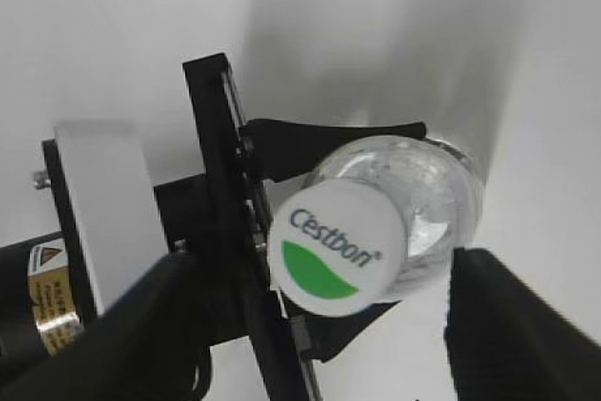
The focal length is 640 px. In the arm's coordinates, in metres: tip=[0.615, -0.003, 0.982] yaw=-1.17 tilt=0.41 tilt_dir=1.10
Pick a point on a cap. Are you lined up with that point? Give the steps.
Cap: pixel (337, 243)
Going straight down, the gripper lands at: (358, 255)
Error right in the picture ≈ -0.006 m
Error up in the picture ≈ 0.002 m
Picture right, in the arm's axes = (cos(yaw), sin(yaw)) = (cos(-1.17), sin(-1.17)) = (0.390, -0.921)
Picture up, in the arm's axes = (-sin(yaw), cos(yaw)) = (0.921, 0.390)
Move = error right × picture right + error up × picture up = -0.006 × (0.390, -0.921) + 0.002 × (0.921, 0.390) = (0.000, 0.006) m
Target = tip + move = (0.615, -0.003) + (0.000, 0.006) = (0.615, 0.003) m
Distance to move = √(0.000² + 0.006²) = 0.006 m
Lined up (within 0.02 m)? 0.006 < 0.02, so yes
